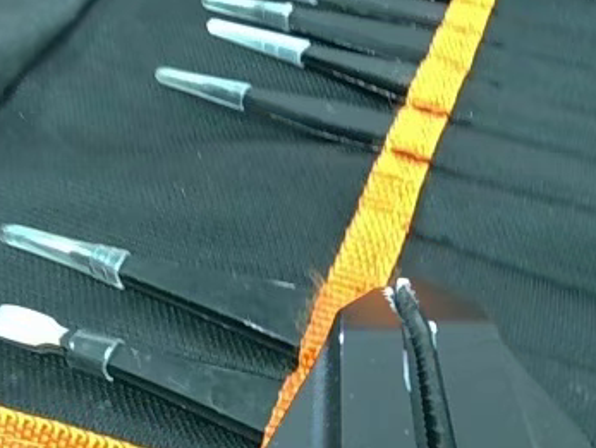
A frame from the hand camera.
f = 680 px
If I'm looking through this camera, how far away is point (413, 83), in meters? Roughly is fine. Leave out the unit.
0.14
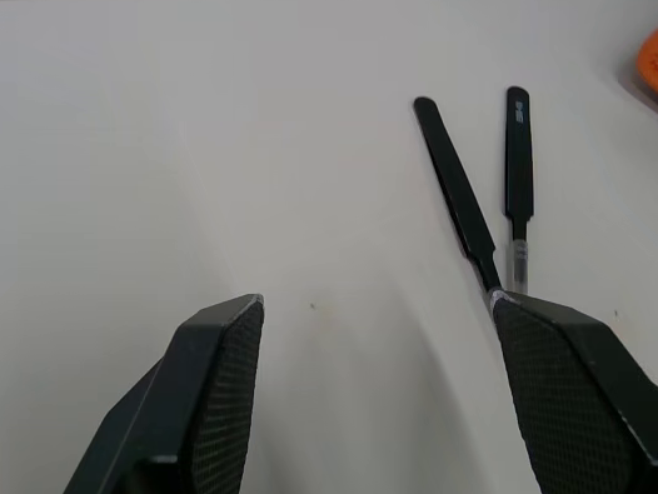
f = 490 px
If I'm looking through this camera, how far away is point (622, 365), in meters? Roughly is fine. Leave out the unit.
0.06
